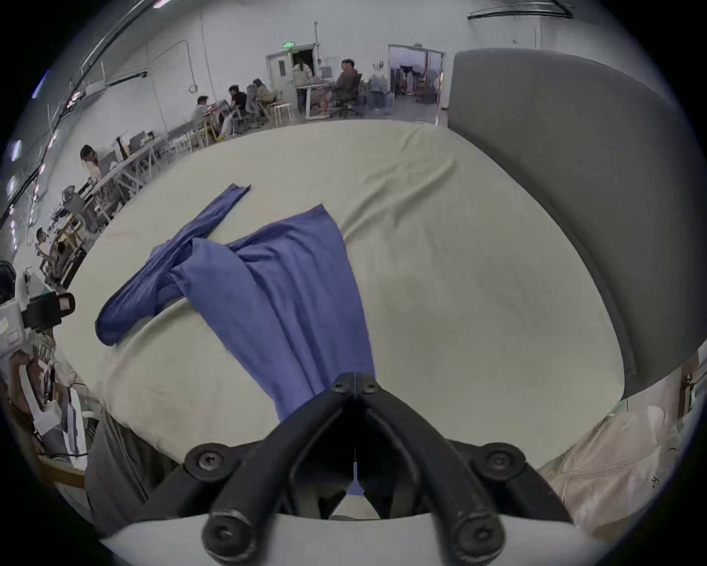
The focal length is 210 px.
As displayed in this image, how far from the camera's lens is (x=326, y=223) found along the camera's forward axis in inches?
13.87

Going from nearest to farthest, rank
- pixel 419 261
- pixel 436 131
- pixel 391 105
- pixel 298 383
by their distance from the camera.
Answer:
1. pixel 298 383
2. pixel 419 261
3. pixel 436 131
4. pixel 391 105

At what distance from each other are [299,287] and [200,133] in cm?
544.9

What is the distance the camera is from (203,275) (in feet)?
0.89

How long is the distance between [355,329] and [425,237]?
0.655ft

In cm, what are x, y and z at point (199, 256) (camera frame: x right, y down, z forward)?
(-25.9, -4.5, 28.9)

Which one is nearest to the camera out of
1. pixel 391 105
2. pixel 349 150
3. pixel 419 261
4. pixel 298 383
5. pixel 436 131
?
pixel 298 383

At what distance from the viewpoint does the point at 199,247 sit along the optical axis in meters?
0.30

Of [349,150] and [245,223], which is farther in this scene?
[349,150]

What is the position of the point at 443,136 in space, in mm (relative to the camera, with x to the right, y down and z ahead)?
(419, -677, 757)

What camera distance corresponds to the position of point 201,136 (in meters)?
3.13

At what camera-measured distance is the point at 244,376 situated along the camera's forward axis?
20.7 cm

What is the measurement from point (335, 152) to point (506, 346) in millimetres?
695

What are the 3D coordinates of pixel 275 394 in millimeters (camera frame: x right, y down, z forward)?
(-84, 120, 196)

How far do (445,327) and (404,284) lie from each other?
79 mm

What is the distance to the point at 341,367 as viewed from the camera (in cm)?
21.4

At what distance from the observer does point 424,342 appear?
22.9 centimetres

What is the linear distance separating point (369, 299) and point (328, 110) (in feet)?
14.85

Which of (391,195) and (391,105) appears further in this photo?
(391,105)

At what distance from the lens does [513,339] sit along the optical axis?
21.8 centimetres

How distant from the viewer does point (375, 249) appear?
320 mm

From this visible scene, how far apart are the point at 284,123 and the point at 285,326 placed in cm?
466.3

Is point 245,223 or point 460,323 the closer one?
point 460,323
